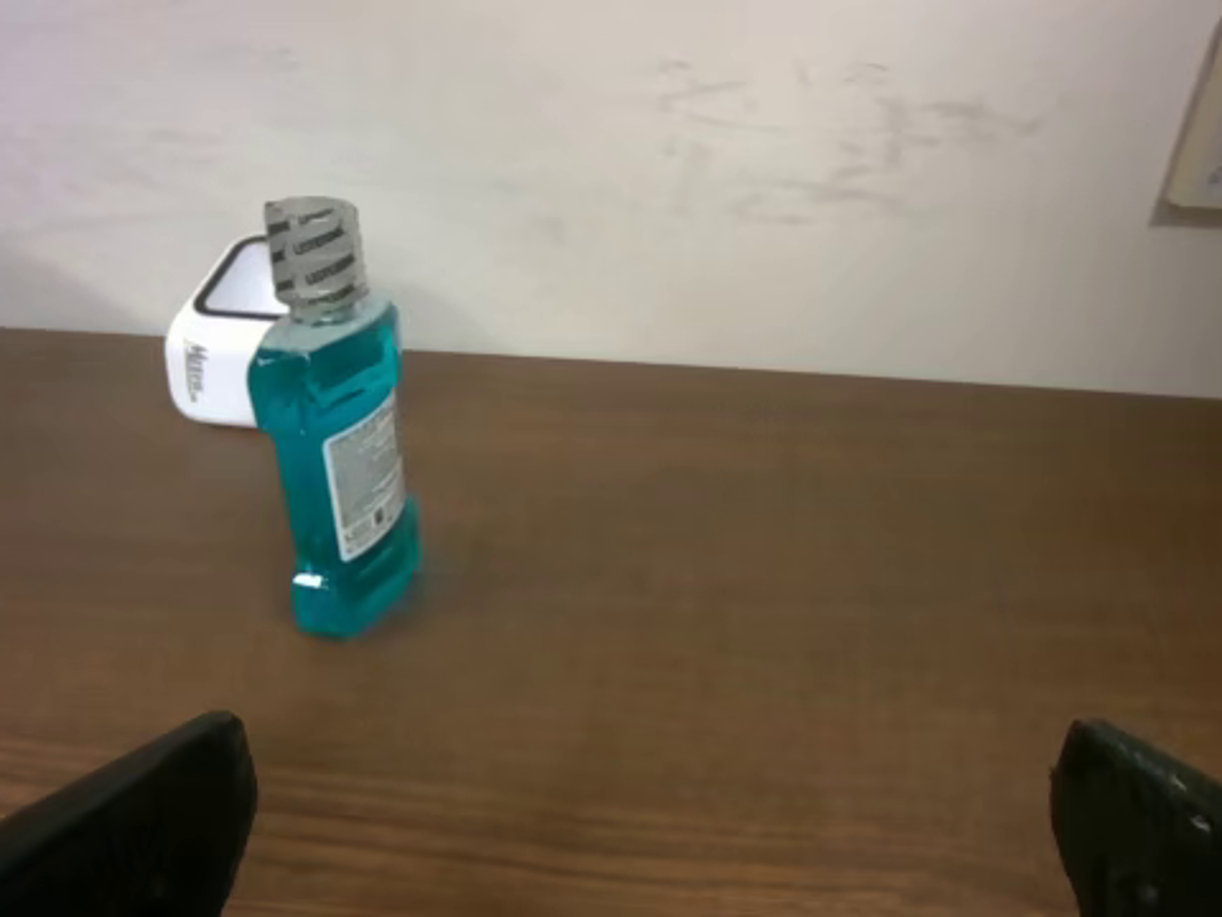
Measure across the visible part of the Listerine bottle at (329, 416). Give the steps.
Physical span ≈ 17.7 cm
Endpoints: (308, 200), (351, 636)
Span in the image = sqrt((351 - 308)^2 + (636 - 200)^2) = 438 px
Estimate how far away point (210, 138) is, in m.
0.567
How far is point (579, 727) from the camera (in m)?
0.320
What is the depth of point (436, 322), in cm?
62.8
